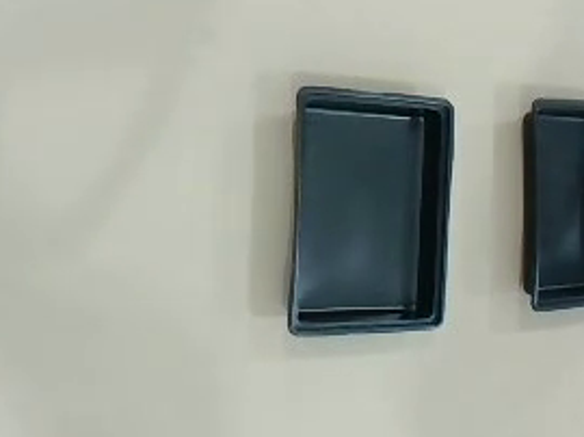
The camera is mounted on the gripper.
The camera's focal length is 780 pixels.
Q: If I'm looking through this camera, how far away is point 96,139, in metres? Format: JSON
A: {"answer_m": 0.555}
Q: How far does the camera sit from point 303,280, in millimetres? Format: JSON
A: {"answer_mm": 622}
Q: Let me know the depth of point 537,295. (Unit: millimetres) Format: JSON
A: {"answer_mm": 680}
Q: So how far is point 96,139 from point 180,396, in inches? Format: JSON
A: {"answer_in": 8.2}
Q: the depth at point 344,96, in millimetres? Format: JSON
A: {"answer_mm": 594}
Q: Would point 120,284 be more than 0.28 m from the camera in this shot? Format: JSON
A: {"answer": true}
